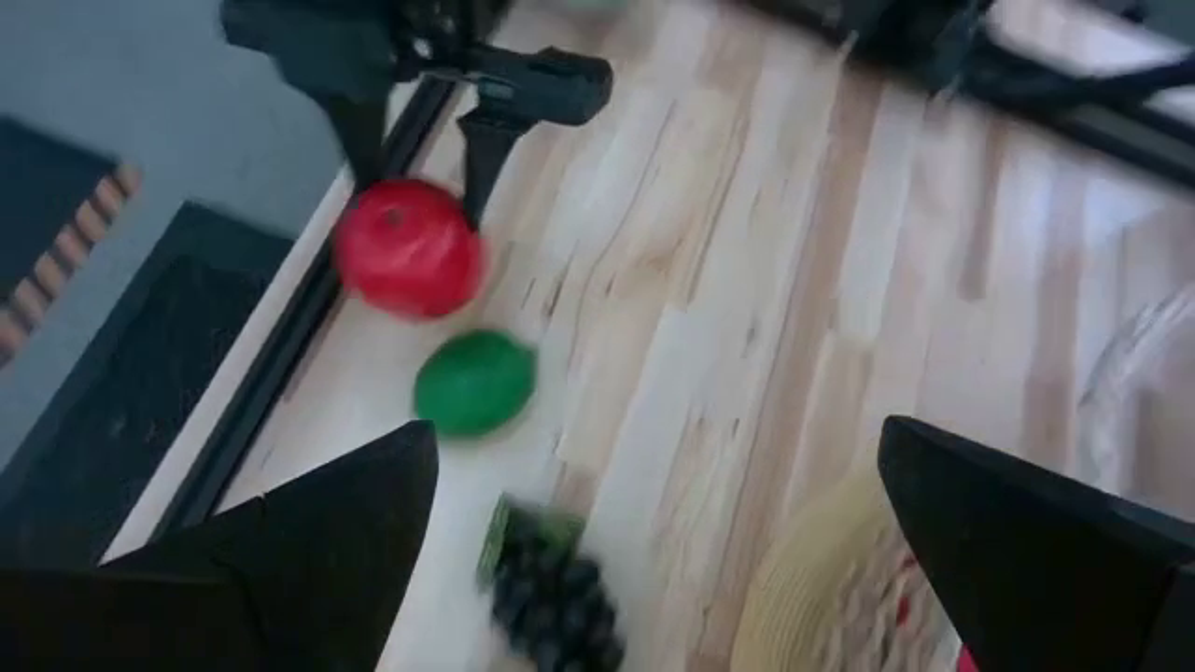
Width-wise, the smaller red fruit at [407, 243] comes in at 3.3 inches.
Measured from the camera, the smaller red fruit at [407, 243] is 13.0 inches away.
